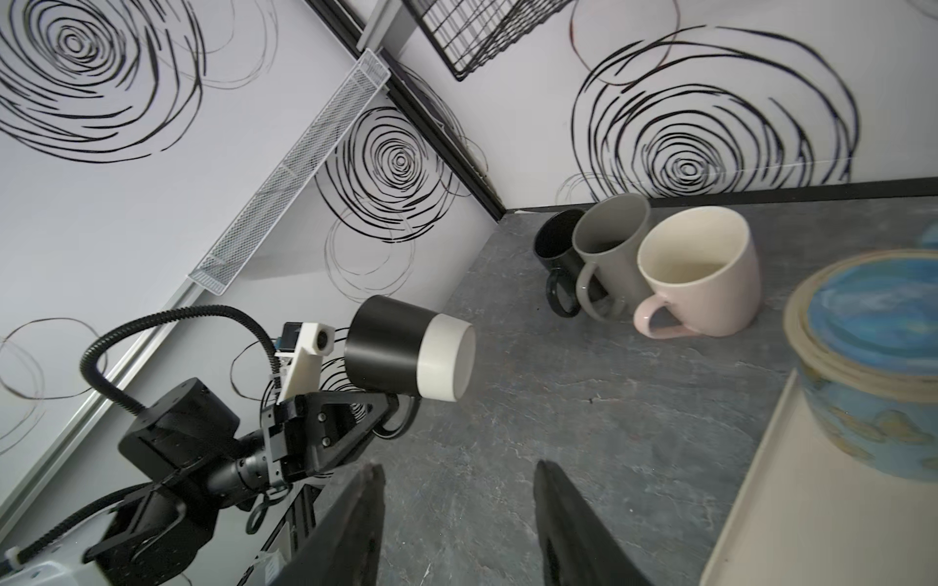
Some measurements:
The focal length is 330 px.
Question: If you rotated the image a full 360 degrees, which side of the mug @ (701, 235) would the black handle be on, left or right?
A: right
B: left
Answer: B

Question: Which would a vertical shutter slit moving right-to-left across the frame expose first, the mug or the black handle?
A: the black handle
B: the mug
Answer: B

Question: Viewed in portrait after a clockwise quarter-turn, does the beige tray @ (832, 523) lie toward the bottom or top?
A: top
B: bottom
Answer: B

